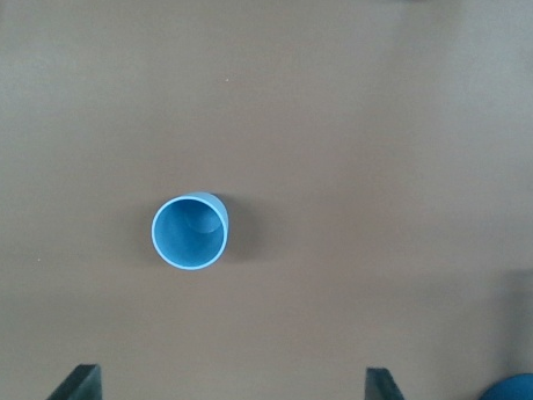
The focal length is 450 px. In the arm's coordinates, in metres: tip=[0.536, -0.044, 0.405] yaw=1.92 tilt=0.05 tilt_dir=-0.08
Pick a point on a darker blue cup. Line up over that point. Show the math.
Darker blue cup: at (190, 232)
Where the gripper would land: (262, 209)
Gap right in the picture ≈ -0.090 m
Gap up in the picture ≈ -0.026 m
Picture right, in the arm's axes = (cos(yaw), sin(yaw)) = (cos(1.92), sin(1.92)) = (-0.342, 0.940)
Picture up, in the arm's axes = (-sin(yaw), cos(yaw)) = (-0.940, -0.342)
Move = gap right * picture right + gap up * picture up = -0.090 * (-0.342, 0.940) + (-0.026) * (-0.940, -0.342) = (0.055, -0.076) m
Goal = tip + move = (0.536, -0.044) + (0.055, -0.076) = (0.591, -0.120) m
Length of the move = sqrt(0.055^2 + (-0.076)^2) = 0.094 m
Lined up to begin with (within 0.02 m)? 0.094 >= 0.02, so no
